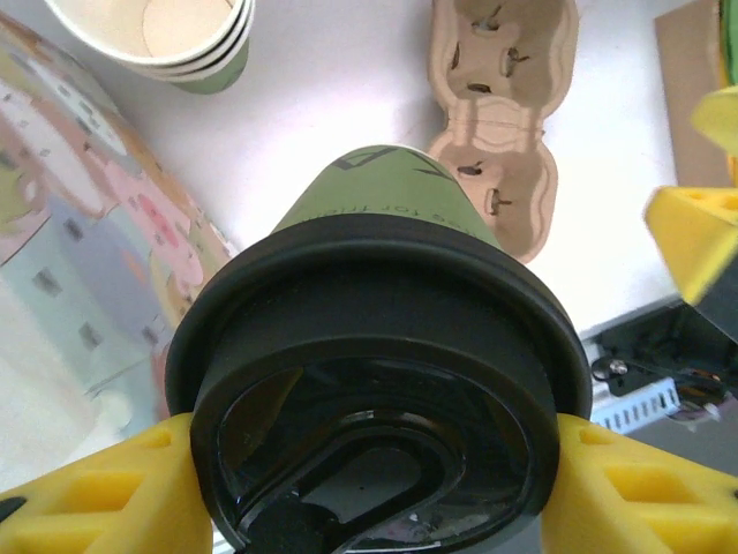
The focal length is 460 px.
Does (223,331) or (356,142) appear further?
(356,142)

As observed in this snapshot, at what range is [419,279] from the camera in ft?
0.25

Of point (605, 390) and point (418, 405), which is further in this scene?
point (605, 390)

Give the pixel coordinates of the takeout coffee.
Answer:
(379, 219)

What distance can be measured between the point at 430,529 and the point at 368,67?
33.5cm

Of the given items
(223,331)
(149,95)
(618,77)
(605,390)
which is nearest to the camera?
(223,331)

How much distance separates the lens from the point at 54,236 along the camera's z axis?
0.12 meters

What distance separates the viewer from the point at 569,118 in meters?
0.39

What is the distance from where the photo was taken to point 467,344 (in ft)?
0.22

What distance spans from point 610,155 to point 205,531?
1.410ft

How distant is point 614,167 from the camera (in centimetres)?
40.5

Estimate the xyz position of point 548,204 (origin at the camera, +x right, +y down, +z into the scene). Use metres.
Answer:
(0.134, -0.054, 0.340)

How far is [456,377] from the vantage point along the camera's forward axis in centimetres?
7.2

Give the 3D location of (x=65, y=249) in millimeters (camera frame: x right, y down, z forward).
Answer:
(-85, -7, 125)

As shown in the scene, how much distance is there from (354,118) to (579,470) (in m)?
0.33

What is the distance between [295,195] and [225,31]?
16.2 cm

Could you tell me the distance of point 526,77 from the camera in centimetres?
34.5

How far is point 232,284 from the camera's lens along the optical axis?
0.255 ft
